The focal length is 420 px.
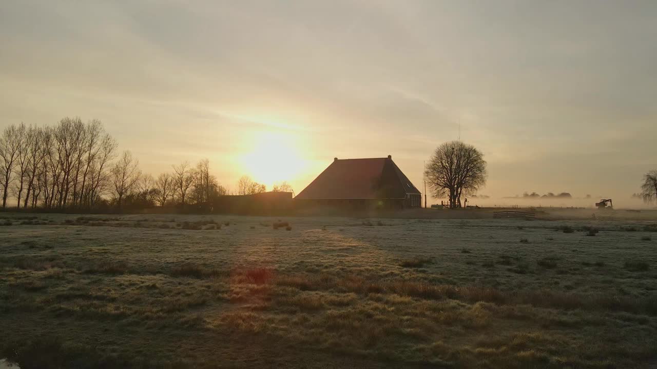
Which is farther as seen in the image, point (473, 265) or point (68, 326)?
point (473, 265)

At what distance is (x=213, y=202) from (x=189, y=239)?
164 feet

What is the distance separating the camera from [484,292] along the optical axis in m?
11.8

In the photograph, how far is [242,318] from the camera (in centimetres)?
998

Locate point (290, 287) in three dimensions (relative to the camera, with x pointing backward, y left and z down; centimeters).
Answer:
(-1290, 116, 317)

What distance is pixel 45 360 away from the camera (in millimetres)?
8039

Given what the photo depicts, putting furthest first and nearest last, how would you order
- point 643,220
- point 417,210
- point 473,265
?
point 417,210
point 643,220
point 473,265

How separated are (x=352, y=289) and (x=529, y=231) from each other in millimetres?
26730

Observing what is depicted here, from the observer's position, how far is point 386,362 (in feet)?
25.3

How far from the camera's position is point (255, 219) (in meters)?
52.9

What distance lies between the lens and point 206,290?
12.6 m

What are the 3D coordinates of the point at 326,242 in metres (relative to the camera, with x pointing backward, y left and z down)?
(-24.66, 0.11, 3.40)

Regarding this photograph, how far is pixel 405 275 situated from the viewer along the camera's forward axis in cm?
1471

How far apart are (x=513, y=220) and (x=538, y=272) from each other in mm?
40574

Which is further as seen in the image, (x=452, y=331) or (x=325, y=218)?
(x=325, y=218)

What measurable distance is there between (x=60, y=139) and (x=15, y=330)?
7079 centimetres

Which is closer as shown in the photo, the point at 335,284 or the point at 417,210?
the point at 335,284

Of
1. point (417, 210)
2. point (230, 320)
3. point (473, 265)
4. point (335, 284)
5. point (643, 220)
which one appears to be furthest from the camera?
point (417, 210)

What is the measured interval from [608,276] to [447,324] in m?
8.48

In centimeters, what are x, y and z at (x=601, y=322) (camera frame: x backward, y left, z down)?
(-943, -615, 311)

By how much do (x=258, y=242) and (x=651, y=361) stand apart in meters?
19.8

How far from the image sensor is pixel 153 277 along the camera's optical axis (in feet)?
47.6

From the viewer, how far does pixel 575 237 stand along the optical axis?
28.3m
